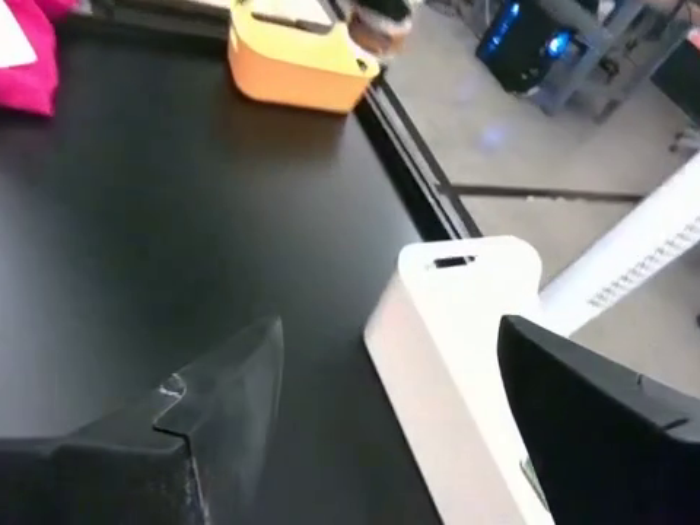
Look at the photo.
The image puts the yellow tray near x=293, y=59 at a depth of 0.48 m.
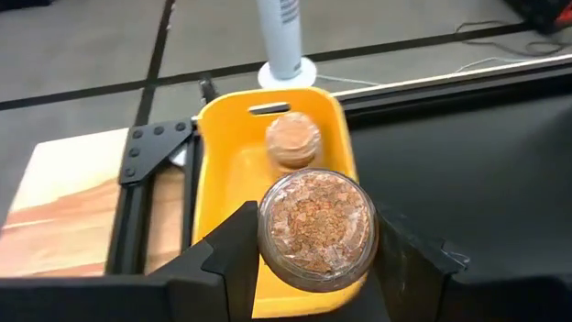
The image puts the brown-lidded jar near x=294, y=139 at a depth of 0.20 m.
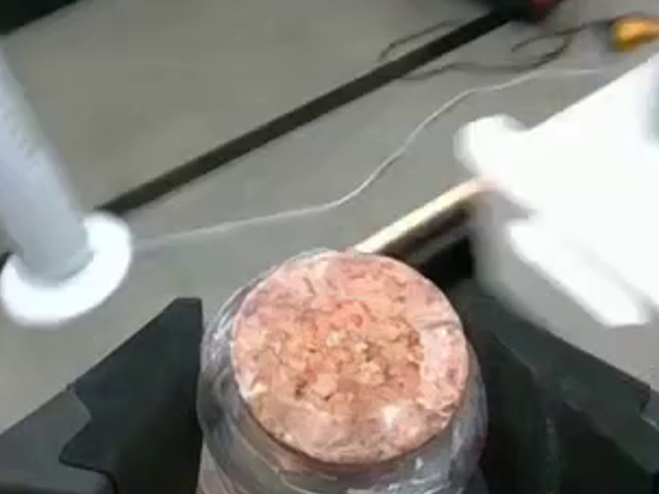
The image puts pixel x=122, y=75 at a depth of 1.99 m.
